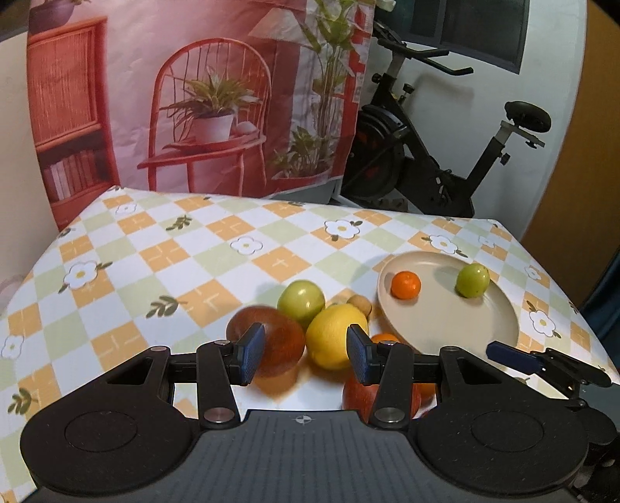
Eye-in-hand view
distance camera the beige plate at pixel (500, 329)
Approx. 30.0 cm.
Does the lemon at pixel (336, 336) or the spot at (73, 226) sit farther from the camera?
The spot at (73, 226).
Does the spot at (529, 188) or the spot at (259, 203) sit farther from the camera?
The spot at (529, 188).
